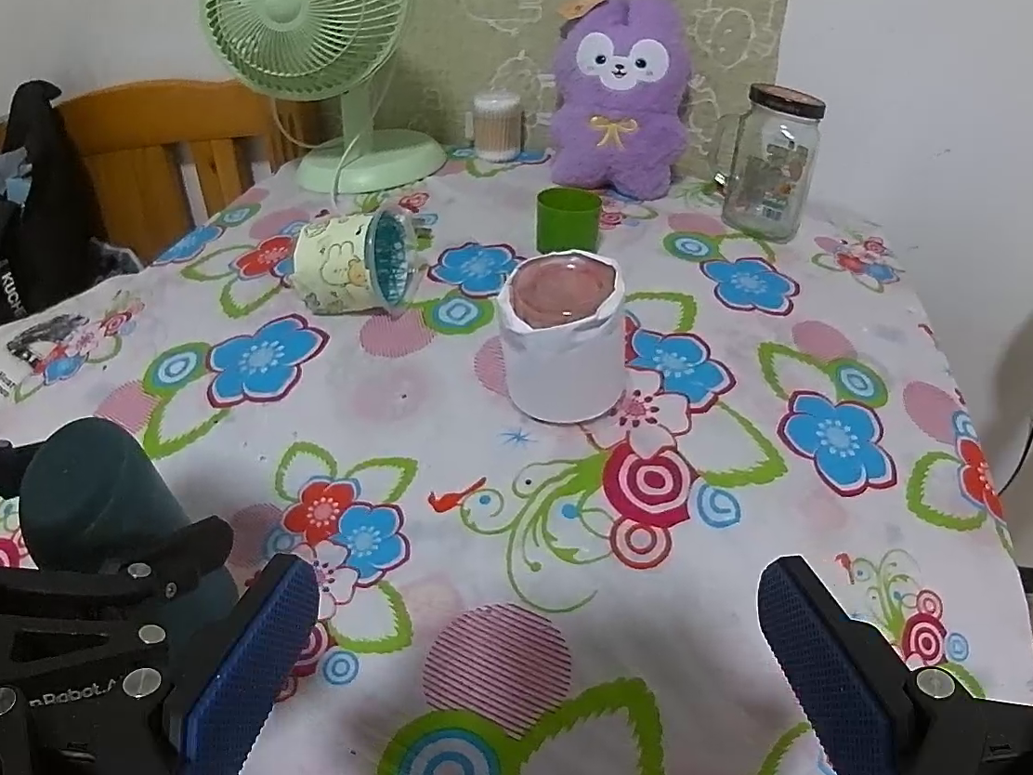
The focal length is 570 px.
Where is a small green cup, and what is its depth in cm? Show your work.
Position in the image: (569, 213)
Endpoints: (537, 220), (599, 220)
Size in the image = 599 - 537 = 62 px
Physical size ≈ 4.8 cm
Distance = focal length * physical size / size in the image = 570 * 4.8 / 62 = 44.1 cm
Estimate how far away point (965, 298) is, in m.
0.601
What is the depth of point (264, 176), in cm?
74.0
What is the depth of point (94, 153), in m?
0.716
